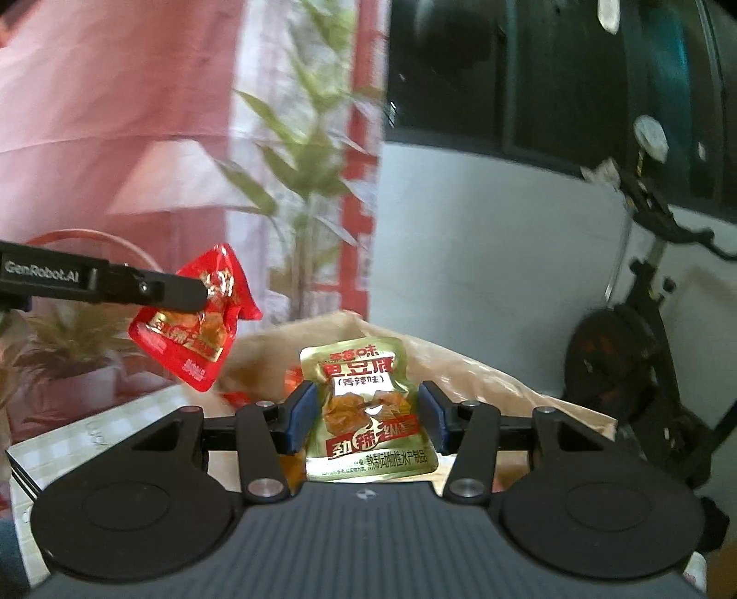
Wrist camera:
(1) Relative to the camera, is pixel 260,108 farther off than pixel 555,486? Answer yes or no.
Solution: Yes.
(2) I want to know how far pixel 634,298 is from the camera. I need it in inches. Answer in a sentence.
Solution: Pixel 634,298 sits about 36.2 inches away.
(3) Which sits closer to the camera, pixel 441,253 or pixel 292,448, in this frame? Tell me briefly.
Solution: pixel 292,448
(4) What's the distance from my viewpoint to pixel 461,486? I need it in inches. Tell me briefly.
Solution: Looks like 2.3 inches.
